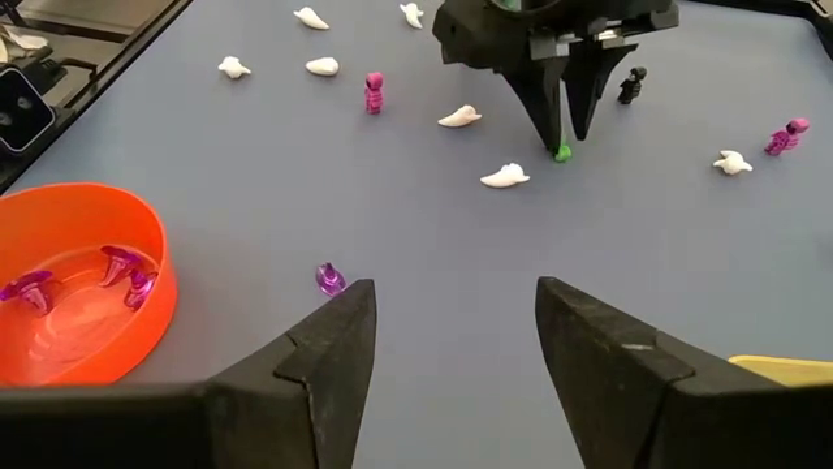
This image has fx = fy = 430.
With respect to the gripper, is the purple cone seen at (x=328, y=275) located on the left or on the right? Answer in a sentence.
Measured against the claw, the purple cone seen at (x=328, y=275) lies left.

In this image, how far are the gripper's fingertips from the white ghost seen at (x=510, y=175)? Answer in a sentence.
Right now, the white ghost seen at (x=510, y=175) is 0.225 meters from the gripper tips.

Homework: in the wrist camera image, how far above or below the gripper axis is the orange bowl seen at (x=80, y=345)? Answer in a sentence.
In the tool frame, the up-or-down offset from the tool line to the orange bowl is 0.079 meters down.

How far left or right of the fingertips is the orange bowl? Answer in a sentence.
The lateral move that lines the hand up with the orange bowl is 0.189 meters to the left.

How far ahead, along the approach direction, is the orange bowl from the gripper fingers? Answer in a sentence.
The orange bowl lies ahead of the gripper tips, along the gripper axis, by 0.092 meters.

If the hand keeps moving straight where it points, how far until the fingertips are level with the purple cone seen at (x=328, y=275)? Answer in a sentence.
The forward offset of the purple cone seen at (x=328, y=275) from the gripper's fingertips along the gripper's axis is 0.138 meters.

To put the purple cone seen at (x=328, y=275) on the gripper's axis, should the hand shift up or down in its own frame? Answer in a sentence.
In the gripper's own frame, the vertical direction toward the purple cone seen at (x=328, y=275) is down.

